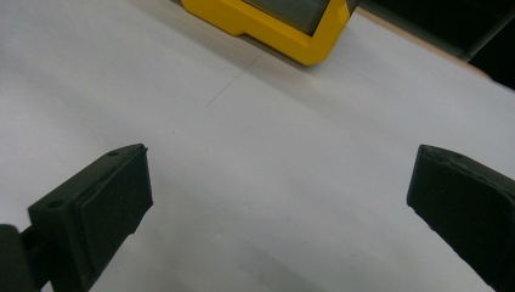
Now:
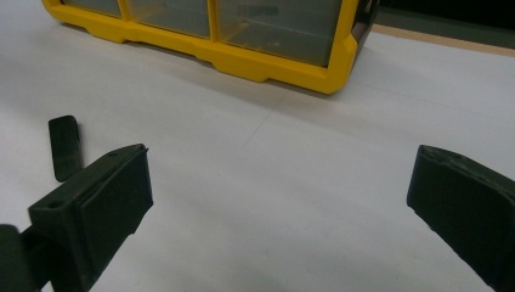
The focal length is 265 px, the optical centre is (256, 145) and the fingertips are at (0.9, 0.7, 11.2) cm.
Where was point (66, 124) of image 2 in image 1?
out of view
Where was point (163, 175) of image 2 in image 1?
[103, 124]
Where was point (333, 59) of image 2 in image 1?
[321, 27]
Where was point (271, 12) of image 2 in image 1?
out of view
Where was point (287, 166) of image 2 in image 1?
[254, 135]
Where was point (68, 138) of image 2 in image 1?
out of view
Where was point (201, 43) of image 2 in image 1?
out of view
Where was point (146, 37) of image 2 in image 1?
out of view
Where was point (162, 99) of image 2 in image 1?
[111, 27]
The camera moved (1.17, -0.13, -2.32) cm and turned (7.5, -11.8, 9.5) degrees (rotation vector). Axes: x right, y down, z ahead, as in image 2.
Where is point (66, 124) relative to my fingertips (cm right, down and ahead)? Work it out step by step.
Match in image 1: out of view, so can't triangulate
Estimated depth: about 19.7 cm
Right of the camera: about -14.3 cm
Down from the camera: about -1.6 cm
Offset = (right, down, depth) - fingertips = (-14.3, -1.6, 19.7) - (0.9, 0.7, 11.2) = (-15.2, -2.3, 8.5) cm
Between the fingers? no
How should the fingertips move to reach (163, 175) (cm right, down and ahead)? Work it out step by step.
Match in image 1: (103, 124)
Lens distortion: small
With the camera's turn undone = (103, 124) rotated by (-7.5, 11.8, -9.5) degrees = (170, 178)
Disparity in x = 170 - 163 = 7 px, too small to triangulate
Estimated depth: about 17.5 cm
Right of the camera = (x - centre x) * depth / focal length = (163 - 256) * 17.5 / 265 = -6.1 cm
Down from the camera = (y - centre y) * depth / focal length = (175 - 145) * 17.5 / 265 = 2.0 cm
Offset = (right, down, depth) - fingertips = (-6.1, 2.0, 17.5) - (0.9, 0.7, 11.2) = (-7.0, 1.3, 6.3) cm
Between the fingers? no
